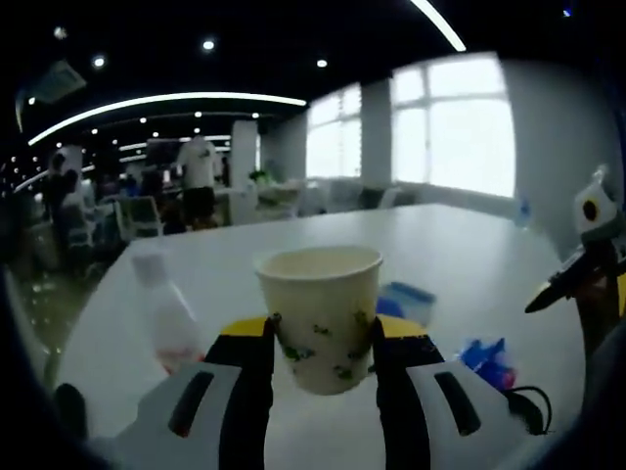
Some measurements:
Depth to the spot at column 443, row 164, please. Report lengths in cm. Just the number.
210.4

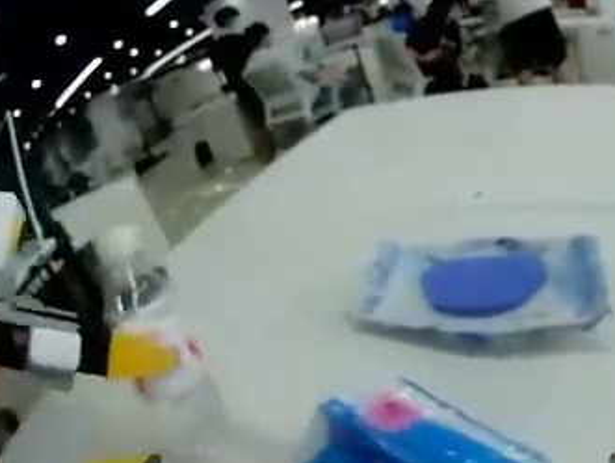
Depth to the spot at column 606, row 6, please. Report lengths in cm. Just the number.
335.0

